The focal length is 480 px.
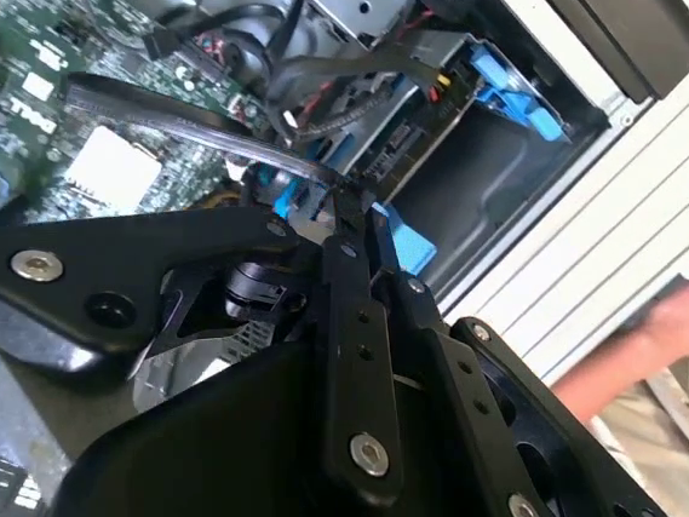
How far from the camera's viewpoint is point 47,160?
0.980 ft

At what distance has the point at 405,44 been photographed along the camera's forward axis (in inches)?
8.97

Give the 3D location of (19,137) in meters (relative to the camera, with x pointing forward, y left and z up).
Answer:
(0.290, 0.202, 0.075)

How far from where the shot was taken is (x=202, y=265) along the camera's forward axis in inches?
3.63

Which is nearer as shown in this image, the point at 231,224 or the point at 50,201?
the point at 231,224

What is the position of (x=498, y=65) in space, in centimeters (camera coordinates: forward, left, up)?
(17.8, -5.8, 7.3)

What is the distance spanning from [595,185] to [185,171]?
0.318 m

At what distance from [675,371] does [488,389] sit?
2.884 feet

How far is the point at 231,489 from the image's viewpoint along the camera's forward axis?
0.195ft

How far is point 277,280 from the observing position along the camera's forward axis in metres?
0.107

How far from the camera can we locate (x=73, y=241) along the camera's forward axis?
76 millimetres

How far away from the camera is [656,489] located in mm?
625

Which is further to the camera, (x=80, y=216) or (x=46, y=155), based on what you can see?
(x=80, y=216)

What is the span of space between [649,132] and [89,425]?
0.432 metres

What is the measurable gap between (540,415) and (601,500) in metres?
0.020

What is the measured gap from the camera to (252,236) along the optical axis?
0.338 ft

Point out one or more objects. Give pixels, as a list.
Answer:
- thin black cable (182, 119)

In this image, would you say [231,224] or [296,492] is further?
[231,224]
